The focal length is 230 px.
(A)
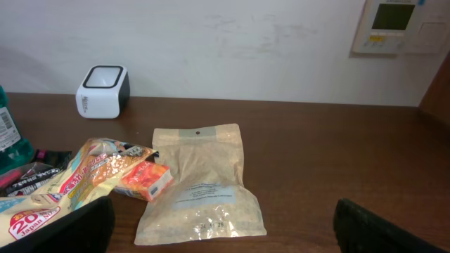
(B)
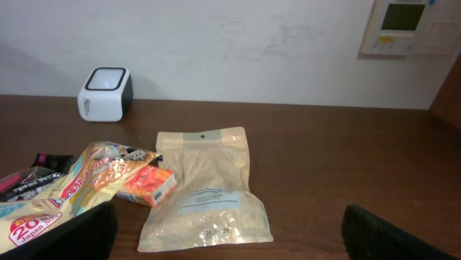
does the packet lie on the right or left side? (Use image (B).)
left
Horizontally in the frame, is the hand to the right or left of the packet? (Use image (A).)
right
